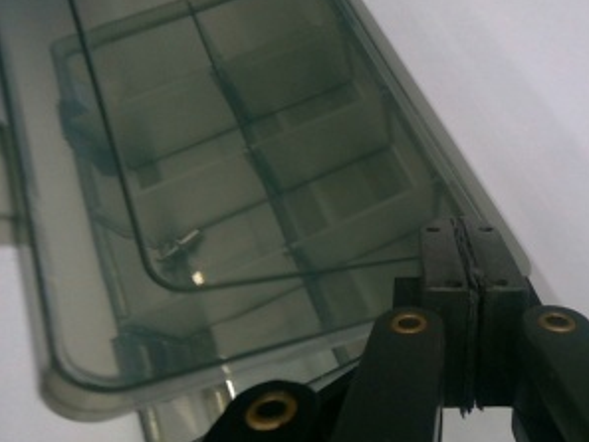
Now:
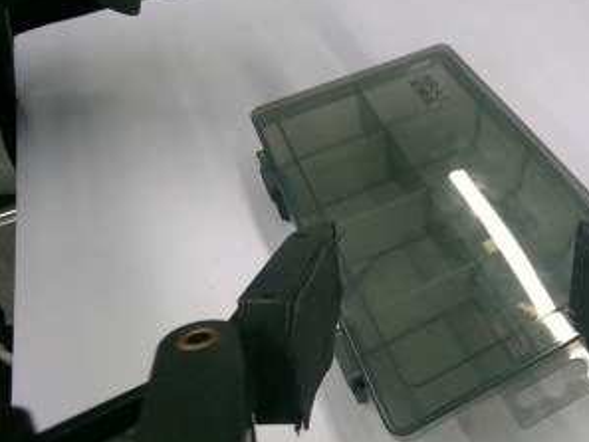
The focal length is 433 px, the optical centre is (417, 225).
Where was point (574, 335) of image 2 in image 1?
hidden
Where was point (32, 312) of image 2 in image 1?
out of view
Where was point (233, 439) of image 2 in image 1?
on the gripper
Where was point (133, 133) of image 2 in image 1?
out of view
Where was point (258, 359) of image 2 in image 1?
on the gripper
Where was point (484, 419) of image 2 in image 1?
hidden
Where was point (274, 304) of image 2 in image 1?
on the gripper
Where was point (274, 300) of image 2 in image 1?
on the gripper
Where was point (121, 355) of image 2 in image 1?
out of view
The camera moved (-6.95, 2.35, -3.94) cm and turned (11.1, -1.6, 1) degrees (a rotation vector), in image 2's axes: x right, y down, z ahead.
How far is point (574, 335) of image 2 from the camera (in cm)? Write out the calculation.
In image 1: hidden, so can't triangulate
Estimated depth: about 18.2 cm
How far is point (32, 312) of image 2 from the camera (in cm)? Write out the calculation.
In image 1: out of view, so can't triangulate
Estimated depth: about 23.5 cm
